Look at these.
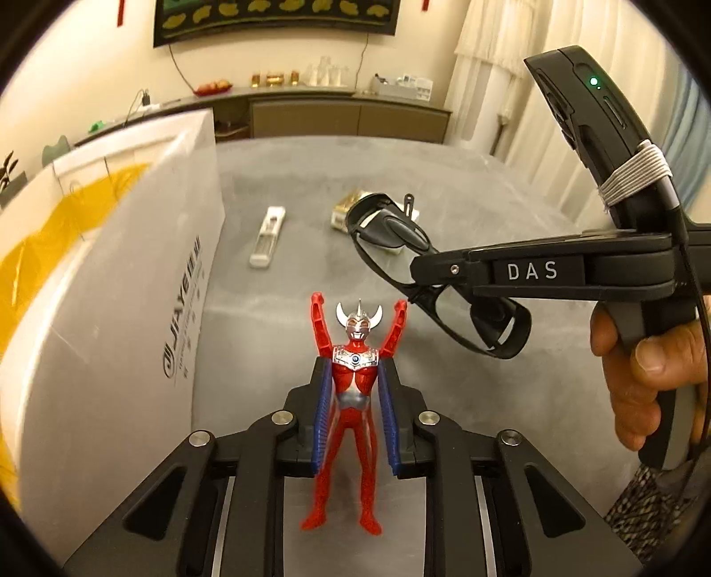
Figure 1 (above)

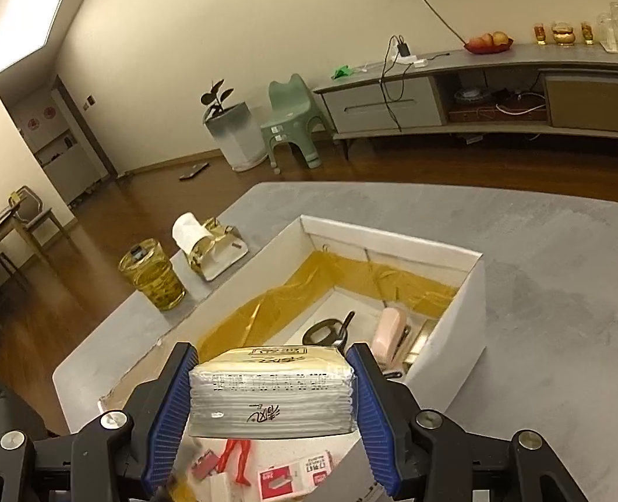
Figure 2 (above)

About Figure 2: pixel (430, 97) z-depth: 137.3 centimetres
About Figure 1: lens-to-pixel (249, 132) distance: 122.3 centimetres
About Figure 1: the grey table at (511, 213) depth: 36.2 centimetres
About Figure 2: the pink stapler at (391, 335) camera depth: 33.2 centimetres
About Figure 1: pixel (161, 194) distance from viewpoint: 10.6 centimetres
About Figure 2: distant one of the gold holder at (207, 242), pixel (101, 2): pixel (101, 2)
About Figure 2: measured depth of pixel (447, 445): 6.4 centimetres
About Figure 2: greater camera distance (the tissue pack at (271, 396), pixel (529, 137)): pixel (529, 137)
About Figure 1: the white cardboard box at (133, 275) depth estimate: 8.4 centimetres
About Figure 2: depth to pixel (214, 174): 279.0 centimetres
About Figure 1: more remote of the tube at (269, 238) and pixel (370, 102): pixel (370, 102)
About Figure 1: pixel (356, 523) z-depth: 11.0 centimetres
